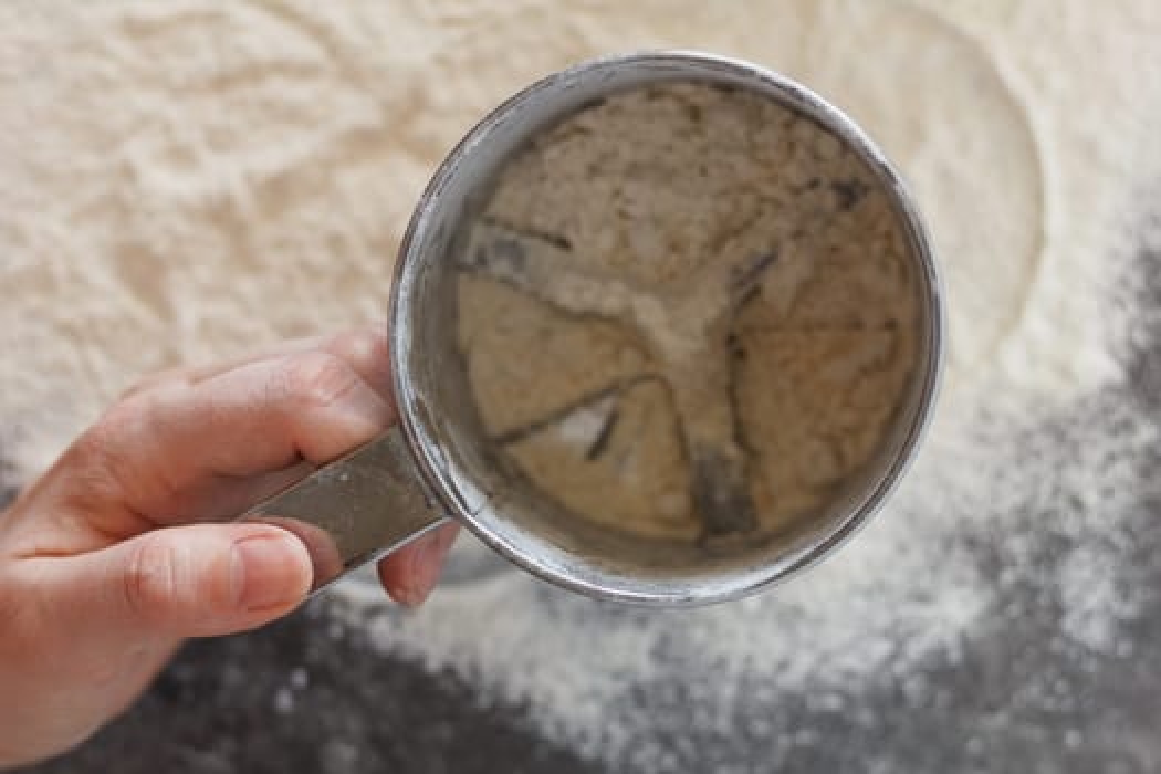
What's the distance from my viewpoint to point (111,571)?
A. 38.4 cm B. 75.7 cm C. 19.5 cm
A
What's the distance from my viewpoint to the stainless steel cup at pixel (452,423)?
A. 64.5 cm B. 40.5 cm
B
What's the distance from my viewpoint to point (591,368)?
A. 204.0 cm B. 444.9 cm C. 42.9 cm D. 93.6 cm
C
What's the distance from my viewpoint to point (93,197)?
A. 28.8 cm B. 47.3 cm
B
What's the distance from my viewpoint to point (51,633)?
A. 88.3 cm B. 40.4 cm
B
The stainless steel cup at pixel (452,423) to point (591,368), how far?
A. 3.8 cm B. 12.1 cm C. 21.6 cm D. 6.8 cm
A
